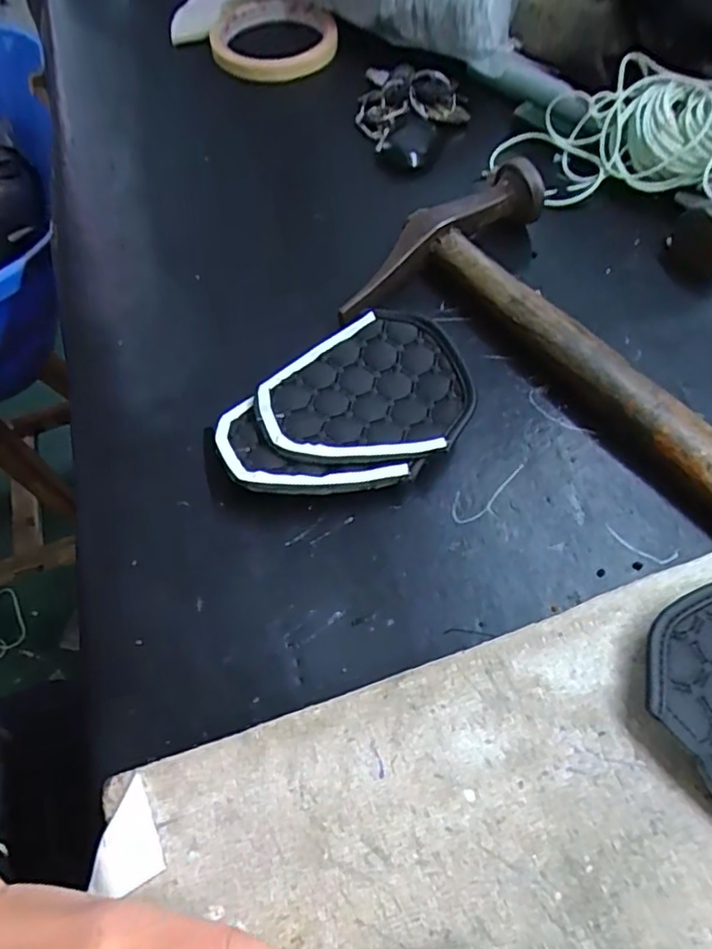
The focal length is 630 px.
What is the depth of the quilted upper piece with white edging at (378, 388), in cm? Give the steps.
Edge pixels: (257, 390), (475, 390)
Physical span ≈ 10.3 cm
Span in pixels = 475 - 257 = 218 px
Depth = focal length × physical span / span in pixels = 630 × 10.3 / 218 = 29.8 cm
